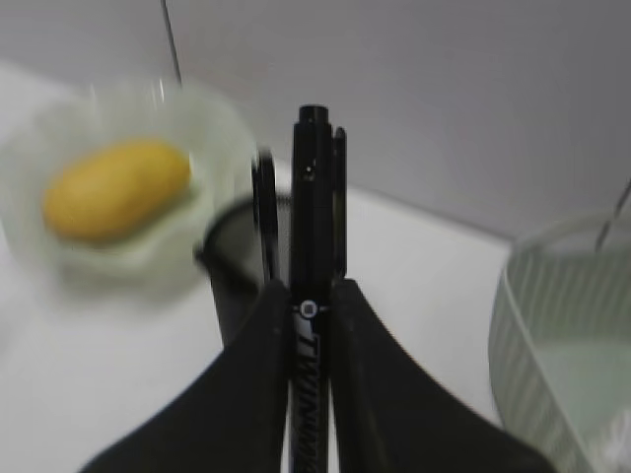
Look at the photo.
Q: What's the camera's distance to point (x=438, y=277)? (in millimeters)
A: ~368 millimeters
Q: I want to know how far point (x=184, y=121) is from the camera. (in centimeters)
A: ~48.6 centimeters
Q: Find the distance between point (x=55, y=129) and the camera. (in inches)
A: ~18.1 inches
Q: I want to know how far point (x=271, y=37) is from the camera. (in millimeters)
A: ~414 millimeters
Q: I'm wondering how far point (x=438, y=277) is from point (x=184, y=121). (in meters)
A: ~0.290 meters
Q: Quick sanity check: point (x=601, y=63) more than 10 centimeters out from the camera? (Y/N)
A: Y
